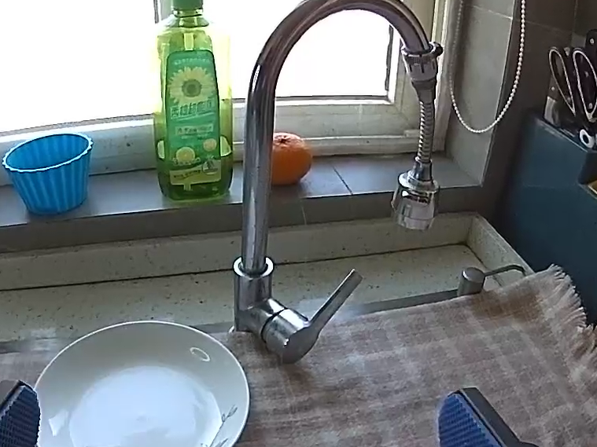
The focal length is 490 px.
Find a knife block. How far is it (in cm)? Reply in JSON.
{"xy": [565, 193], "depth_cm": 48.7}
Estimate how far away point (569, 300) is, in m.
0.434
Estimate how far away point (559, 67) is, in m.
0.449
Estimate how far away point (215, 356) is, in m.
0.417
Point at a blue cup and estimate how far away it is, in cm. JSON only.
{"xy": [47, 171], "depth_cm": 51.1}
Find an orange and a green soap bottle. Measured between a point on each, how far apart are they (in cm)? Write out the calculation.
Orange: at (291, 158), depth ≈ 57.9 cm
Green soap bottle: at (193, 99), depth ≈ 50.3 cm
Gap in the image plane ≈ 12.4 cm
Depth gap = 57.9 - 50.3 = 7.6 cm
Straight-line distance = sqrt(gap in the image plane^2 + depth gap^2) = sqrt(12.4^2 + 7.6^2) = 14.5 cm
